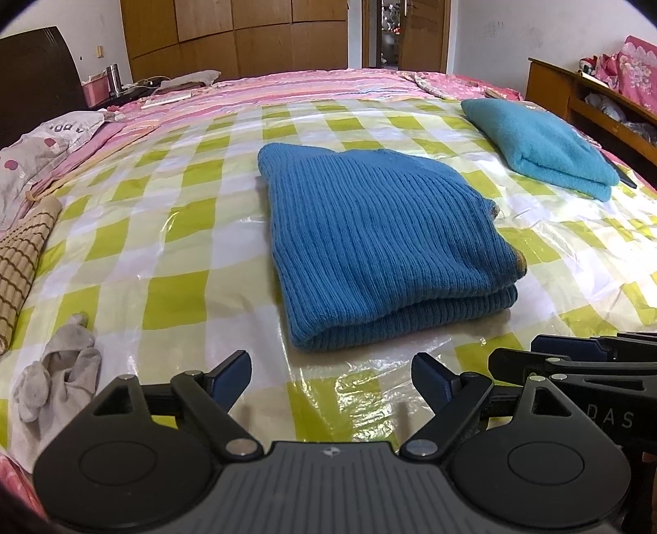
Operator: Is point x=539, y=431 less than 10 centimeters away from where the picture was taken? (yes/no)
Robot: yes
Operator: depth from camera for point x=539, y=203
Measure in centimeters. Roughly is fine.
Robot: 31
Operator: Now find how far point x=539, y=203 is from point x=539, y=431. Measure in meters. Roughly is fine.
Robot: 0.36
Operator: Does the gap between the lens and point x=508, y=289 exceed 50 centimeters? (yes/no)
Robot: no
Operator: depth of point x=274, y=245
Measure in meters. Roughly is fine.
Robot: 0.20
